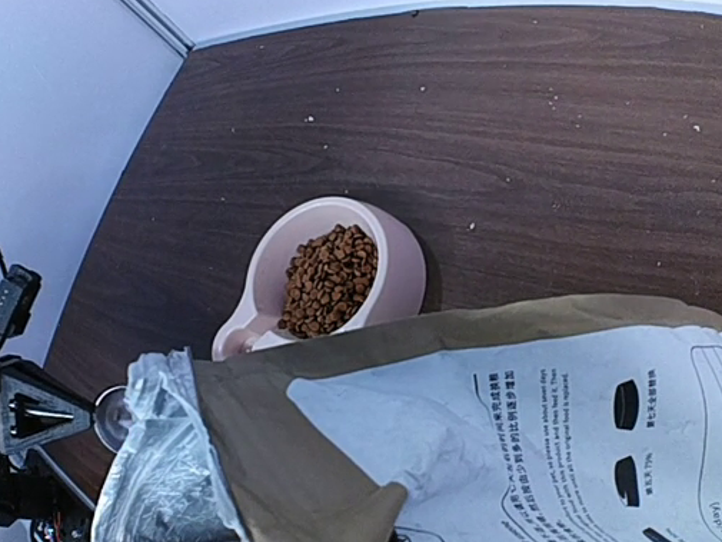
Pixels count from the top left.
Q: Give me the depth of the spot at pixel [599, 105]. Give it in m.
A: around 0.392 meters
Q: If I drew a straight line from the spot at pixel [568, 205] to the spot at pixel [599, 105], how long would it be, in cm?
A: around 11.1 centimeters
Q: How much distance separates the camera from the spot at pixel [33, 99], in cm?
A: around 60.9 centimeters
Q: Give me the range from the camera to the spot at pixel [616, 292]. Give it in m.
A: around 0.330 meters
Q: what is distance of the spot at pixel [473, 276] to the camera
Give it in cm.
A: around 38.9 centimeters
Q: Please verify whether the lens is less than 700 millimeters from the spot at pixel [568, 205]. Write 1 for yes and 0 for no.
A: 1
